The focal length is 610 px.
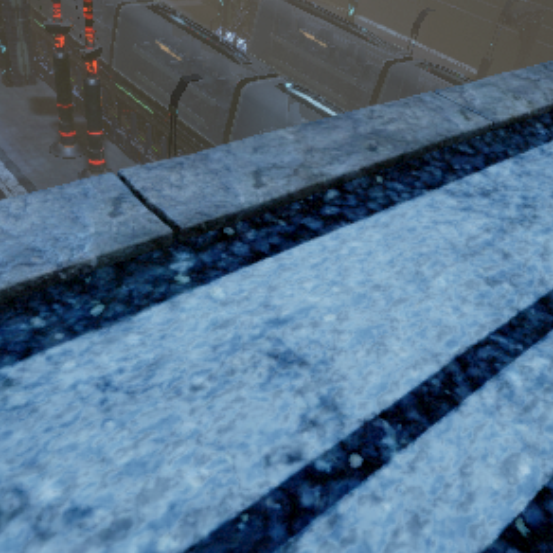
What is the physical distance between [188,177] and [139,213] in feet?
0.64

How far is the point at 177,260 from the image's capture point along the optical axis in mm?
1306

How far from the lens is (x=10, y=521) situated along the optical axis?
2.69 ft

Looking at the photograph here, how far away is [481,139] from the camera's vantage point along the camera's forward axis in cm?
198

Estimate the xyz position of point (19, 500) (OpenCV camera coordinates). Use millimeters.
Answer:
(-343, 300, 841)

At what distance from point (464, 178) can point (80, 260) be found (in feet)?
3.73

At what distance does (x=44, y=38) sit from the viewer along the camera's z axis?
31067mm

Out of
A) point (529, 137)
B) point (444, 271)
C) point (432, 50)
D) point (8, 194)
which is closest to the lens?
point (444, 271)

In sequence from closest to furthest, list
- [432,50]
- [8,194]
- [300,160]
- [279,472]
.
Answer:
[279,472], [300,160], [8,194], [432,50]

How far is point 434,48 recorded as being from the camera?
4146 centimetres

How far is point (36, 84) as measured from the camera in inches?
1134

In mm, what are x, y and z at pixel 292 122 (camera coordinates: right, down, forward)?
(612, -5511, 21323)

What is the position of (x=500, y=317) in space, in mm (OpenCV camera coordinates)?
(475, 84, 1262)

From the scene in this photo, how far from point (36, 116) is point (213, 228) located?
91.4ft

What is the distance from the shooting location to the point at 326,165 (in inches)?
63.6

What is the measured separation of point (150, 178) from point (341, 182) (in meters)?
0.50

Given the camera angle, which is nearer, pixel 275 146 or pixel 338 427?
pixel 338 427

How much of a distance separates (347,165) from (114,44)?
27.3m

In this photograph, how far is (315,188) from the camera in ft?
5.09

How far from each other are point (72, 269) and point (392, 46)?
43171 mm

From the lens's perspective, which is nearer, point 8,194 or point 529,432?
point 529,432

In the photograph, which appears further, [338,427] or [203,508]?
[338,427]

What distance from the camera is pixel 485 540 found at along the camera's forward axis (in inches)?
34.5
